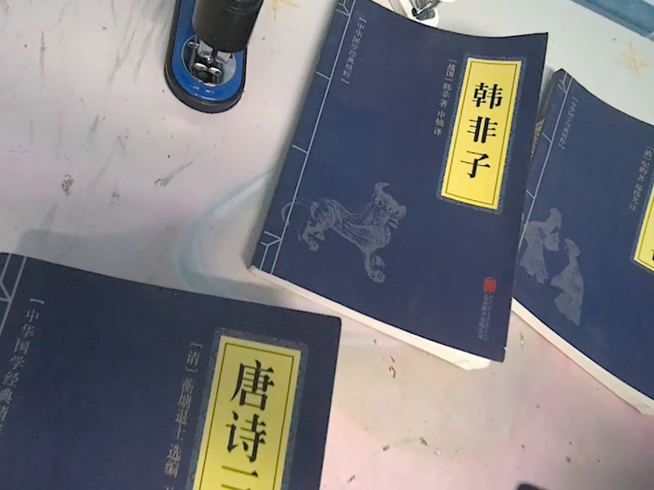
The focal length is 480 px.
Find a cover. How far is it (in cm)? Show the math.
Position in the image: (392, 220)
Opposite edges: (287, 151), (521, 204)
Apparent size = sqrt((521 - 287)^2 + (204 - 151)^2) = 240 px
True size ≈ 12.7 cm
Distance = focal length * true size / apparent size = 480 * 12.7 / 240 = 25.4 cm
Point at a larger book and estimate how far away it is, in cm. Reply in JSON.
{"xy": [134, 403], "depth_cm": 17.3}
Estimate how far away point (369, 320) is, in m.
0.236
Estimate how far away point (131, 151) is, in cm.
22.7
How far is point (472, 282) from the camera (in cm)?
24.5
